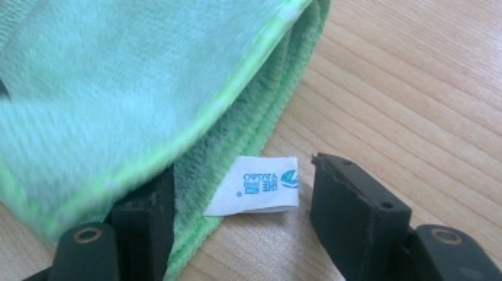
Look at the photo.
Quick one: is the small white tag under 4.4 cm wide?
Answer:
yep
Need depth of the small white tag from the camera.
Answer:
around 9.8 cm
